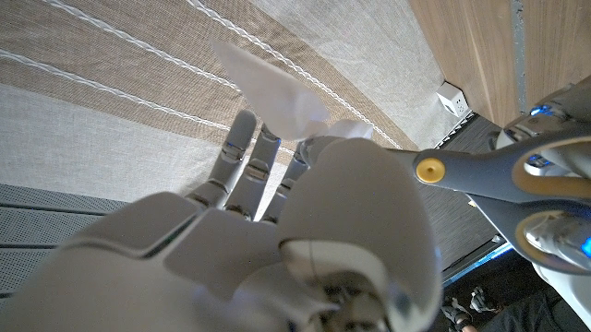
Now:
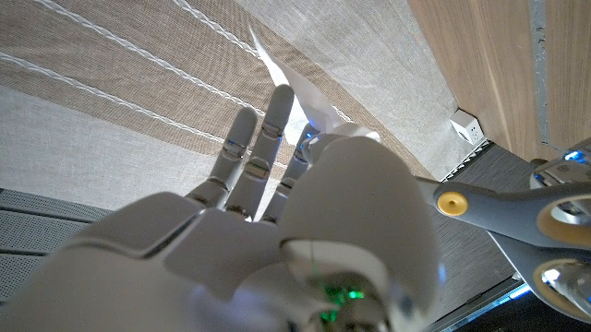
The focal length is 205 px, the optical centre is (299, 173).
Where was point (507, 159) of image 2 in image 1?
[491, 130]
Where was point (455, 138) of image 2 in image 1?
[442, 111]
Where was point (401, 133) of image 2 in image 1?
[389, 108]
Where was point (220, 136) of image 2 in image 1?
[208, 119]
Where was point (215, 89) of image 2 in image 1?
[200, 71]
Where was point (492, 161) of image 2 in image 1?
[477, 133]
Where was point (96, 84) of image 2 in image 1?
[74, 69]
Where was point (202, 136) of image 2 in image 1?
[190, 119]
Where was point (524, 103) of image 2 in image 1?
[504, 74]
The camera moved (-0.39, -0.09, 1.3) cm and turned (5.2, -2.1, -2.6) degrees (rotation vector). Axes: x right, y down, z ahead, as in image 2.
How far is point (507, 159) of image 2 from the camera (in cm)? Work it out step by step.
Same point in image 1: (491, 130)
Lens distortion: small
Corrected for the turn = (491, 130) rotated by (-5.2, 2.1, 2.6) degrees = (504, 157)
Shift in x = 504 − 507 = -3 px, too small to triangulate
Depth by eye ≈ 81.2 cm
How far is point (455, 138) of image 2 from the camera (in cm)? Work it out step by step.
Same point in image 1: (442, 111)
Lens distortion: small
Corrected for the turn = (442, 111) rotated by (-5.2, 2.1, 2.6) degrees = (452, 136)
Shift in x = 452 − 455 = -3 px, too small to triangulate
Depth by eye ≈ 77.9 cm
